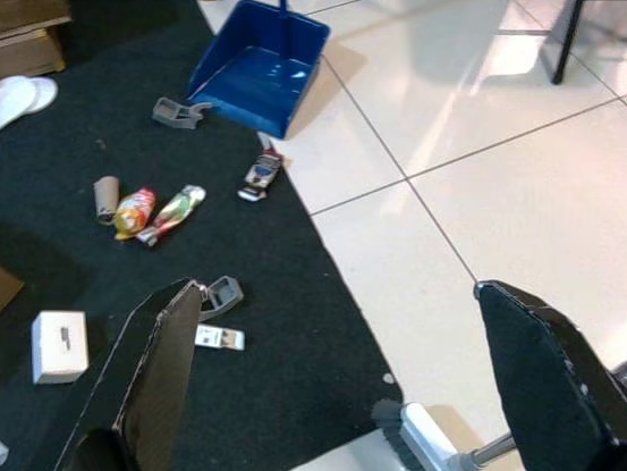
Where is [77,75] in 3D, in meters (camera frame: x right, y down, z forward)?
(-0.561, -0.380, 1.079)

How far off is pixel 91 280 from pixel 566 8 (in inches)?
53.80

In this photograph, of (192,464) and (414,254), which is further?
(414,254)

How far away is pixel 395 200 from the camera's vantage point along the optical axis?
3.100 feet

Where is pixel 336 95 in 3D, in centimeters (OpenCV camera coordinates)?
(5.2, -32.8, 108.2)

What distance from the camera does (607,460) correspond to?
0.213 feet

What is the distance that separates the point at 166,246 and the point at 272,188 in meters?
0.241

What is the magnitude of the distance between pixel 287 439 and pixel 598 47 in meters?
1.204

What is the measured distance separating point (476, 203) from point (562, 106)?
0.372 metres

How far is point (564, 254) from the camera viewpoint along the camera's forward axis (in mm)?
896

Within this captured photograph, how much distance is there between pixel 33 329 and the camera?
0.743 metres

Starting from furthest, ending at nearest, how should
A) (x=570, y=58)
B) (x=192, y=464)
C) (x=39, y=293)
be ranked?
(x=570, y=58)
(x=39, y=293)
(x=192, y=464)

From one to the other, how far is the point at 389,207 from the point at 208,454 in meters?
0.559

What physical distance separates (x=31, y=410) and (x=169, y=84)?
73.4 cm

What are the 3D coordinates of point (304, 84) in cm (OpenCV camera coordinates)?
(-2.1, -33.2, 101.3)

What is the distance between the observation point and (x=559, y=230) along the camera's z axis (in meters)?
0.920

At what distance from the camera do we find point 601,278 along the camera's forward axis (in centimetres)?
87.4

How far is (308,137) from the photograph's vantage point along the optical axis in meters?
1.018

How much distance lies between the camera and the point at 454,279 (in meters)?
0.863

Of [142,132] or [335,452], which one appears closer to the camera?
[335,452]

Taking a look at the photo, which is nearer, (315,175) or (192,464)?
(192,464)

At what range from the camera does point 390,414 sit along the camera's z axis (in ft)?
2.446

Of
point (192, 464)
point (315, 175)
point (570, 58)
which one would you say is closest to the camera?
point (192, 464)
